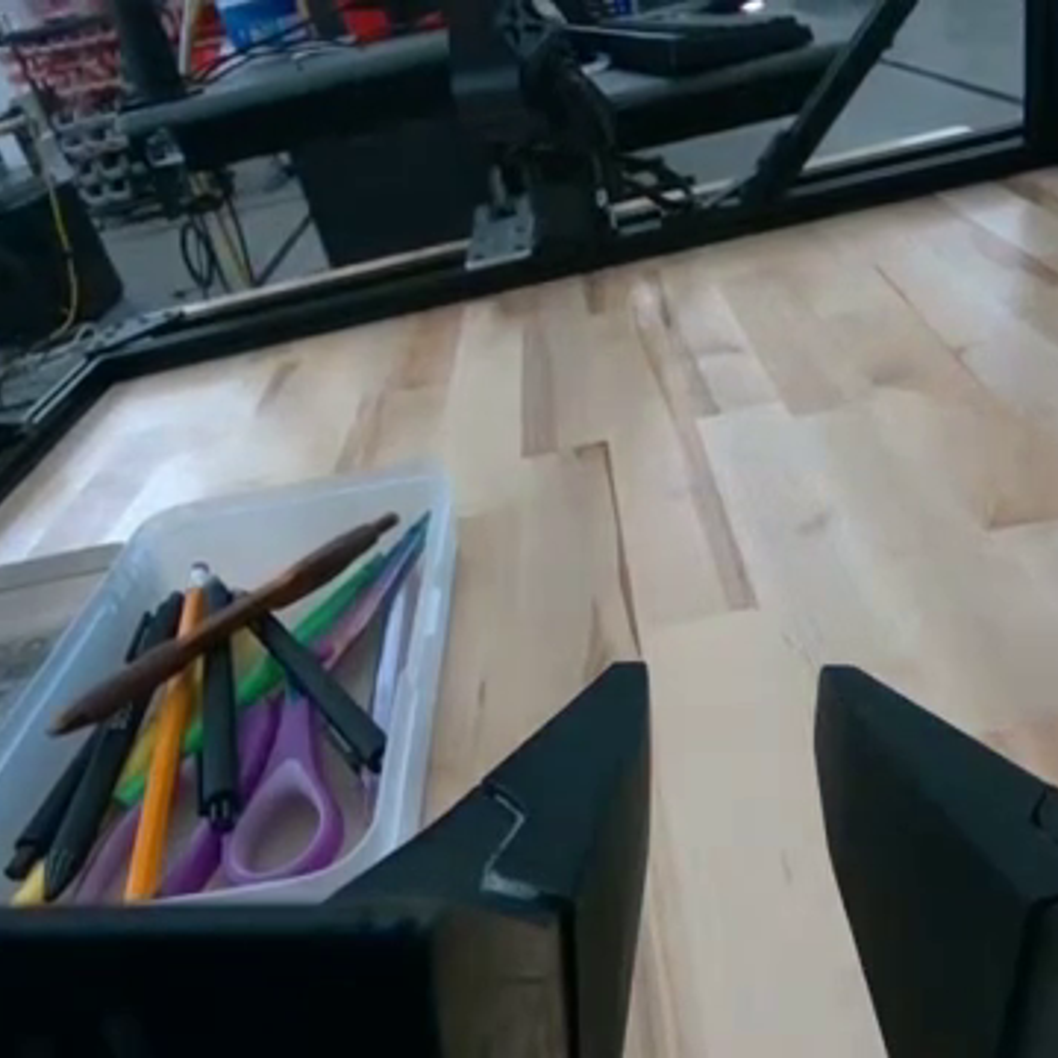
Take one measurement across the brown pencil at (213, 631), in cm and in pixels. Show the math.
Physical size ≈ 14.9 cm
Edge pixels: (50, 732), (396, 519)
Apparent size = sqrt((396 - 50)^2 + (732 - 519)^2) = 406 px
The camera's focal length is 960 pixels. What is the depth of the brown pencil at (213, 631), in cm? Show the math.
Depth = focal length * physical size / apparent size = 960 * 14.9 / 406 = 35.2 cm
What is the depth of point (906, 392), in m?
0.457
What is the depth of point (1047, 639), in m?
0.300
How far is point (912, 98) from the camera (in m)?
0.756
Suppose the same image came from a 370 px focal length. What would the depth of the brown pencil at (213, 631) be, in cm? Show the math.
Depth = focal length * physical size / apparent size = 370 * 14.9 / 406 = 13.6 cm
